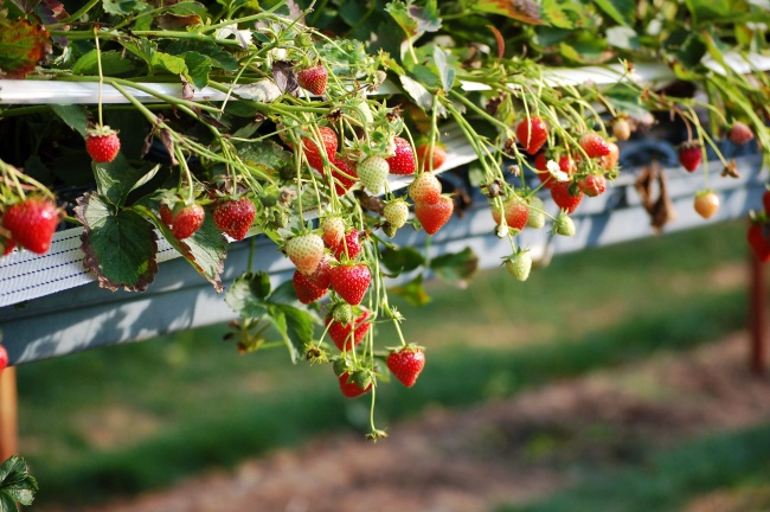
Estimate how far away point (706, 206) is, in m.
1.818
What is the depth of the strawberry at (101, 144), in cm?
139.7
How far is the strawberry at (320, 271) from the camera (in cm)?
147.1
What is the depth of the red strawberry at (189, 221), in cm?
140.5
